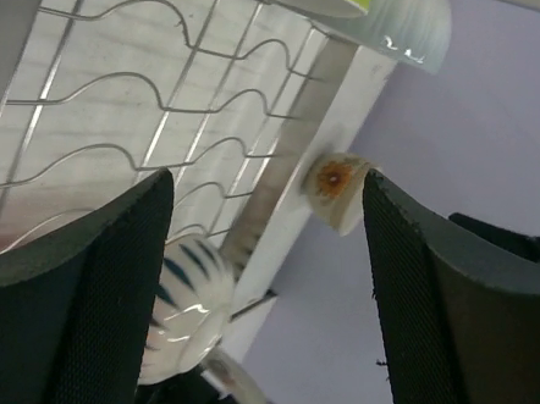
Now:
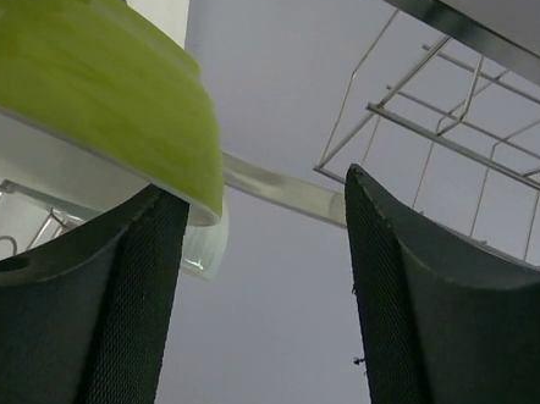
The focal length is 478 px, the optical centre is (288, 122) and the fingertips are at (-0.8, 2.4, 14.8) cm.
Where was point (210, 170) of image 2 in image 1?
out of view
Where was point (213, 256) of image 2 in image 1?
[428, 51]
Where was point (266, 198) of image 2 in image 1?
out of view
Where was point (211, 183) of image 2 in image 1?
out of view
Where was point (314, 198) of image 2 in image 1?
out of view
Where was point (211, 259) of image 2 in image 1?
[427, 53]
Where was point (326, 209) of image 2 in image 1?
out of view
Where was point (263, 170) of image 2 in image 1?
out of view
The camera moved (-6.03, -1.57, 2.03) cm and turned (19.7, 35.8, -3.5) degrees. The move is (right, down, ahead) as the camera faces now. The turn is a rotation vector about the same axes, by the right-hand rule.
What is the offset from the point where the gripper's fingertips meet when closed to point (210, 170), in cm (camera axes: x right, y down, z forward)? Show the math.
Same point in image 1: out of view, so can't triangulate
Estimated depth ≈ 13.1 cm
Right of the camera = (x - centre x) × depth / focal length = (210 - 288) × 13.1 / 478 = -2.1 cm
Down from the camera = (y - centre y) × depth / focal length = (170 - 122) × 13.1 / 478 = 1.3 cm
Offset = (right, down, depth) - fingertips = (-2.1, 1.3, 13.1) - (-0.8, 2.4, 14.8) = (-1.3, -1.1, -1.7) cm
Would closing now pinch that exact spot? no
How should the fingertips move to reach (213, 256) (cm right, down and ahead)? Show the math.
Same point in image 1: (428, 51)
Lens distortion: small
Corrected for the turn = (428, 51) rotated by (-19.7, -35.8, 3.5) degrees = (115, 222)
Disparity in x = 115 - 213 = -98 px
Pixels from centre = 115 - 288 = -173 px
Depth = (focal length × move right - pixels from centre × move ahead) / disparity = (478 × (-6.03) - (-173) × 2.03) / (-98) = (-2882.34 - (-351.19)) / (-98) = -2531.15 / (-98) = 25.8 cm
Right of the camera = (x - centre x) × depth / focal length = (213 - 288) × 25.8 / 478 = -4.0 cm
Down from the camera = (y - centre y) × depth / focal length = (256 - 122) × 25.8 / 478 = 7.2 cm
Offset = (right, down, depth) - fingertips = (-4.0, 7.2, 25.8) - (-0.8, 2.4, 14.8) = (-3.2, 4.8, 11.0) cm
Would closing now pinch that exact spot? no
